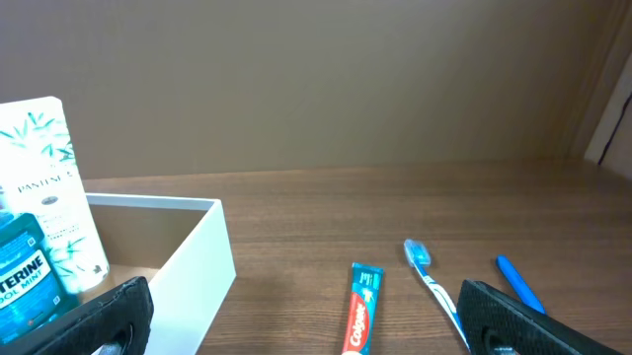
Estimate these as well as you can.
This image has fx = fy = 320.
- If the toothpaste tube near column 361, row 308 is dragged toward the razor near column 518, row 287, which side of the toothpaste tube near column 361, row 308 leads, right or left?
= right
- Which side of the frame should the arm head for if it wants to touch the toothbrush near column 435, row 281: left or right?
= right
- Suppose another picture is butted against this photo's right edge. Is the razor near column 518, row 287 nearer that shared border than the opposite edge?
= yes
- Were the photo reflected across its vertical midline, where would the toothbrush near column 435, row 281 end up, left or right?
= left
